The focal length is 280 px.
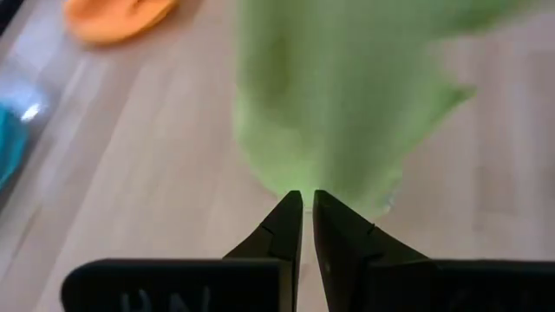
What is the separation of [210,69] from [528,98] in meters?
0.328

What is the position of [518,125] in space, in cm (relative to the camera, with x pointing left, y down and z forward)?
(-22.1, -3.1, 25.7)

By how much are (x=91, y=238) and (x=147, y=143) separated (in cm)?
11.0

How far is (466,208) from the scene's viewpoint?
9.42 inches

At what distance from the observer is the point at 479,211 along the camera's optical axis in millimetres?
237

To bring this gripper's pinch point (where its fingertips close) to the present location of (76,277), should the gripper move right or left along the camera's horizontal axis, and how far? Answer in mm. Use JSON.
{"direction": "left", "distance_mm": 36}

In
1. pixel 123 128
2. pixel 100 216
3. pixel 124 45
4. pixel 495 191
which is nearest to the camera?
pixel 495 191

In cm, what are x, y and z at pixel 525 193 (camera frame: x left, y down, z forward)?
(-20.9, 3.0, 23.7)

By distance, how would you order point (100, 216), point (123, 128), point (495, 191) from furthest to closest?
1. point (123, 128)
2. point (100, 216)
3. point (495, 191)

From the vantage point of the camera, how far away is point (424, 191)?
0.249 m

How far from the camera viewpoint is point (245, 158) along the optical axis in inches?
11.09

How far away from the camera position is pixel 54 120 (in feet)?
1.098

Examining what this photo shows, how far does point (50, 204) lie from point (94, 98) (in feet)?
0.431

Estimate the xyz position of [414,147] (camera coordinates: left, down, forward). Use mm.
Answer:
(-125, -10, 261)

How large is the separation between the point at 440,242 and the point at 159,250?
0.822ft

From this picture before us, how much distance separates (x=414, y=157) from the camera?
260mm

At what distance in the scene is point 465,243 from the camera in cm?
23.0

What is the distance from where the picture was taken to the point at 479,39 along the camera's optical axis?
293mm

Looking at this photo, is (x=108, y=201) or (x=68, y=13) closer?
(x=108, y=201)

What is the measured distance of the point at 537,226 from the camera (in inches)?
8.96

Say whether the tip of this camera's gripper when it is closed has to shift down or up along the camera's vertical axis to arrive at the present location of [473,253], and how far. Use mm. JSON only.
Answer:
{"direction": "down", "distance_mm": 58}

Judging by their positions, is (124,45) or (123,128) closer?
(123,128)

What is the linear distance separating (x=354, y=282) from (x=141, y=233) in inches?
10.30

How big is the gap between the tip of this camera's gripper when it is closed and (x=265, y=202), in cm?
15.9

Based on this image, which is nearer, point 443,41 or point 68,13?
point 443,41

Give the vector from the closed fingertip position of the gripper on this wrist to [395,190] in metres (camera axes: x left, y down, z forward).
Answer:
(-0.094, 0.009, 0.143)

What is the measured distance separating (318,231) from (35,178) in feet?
1.178
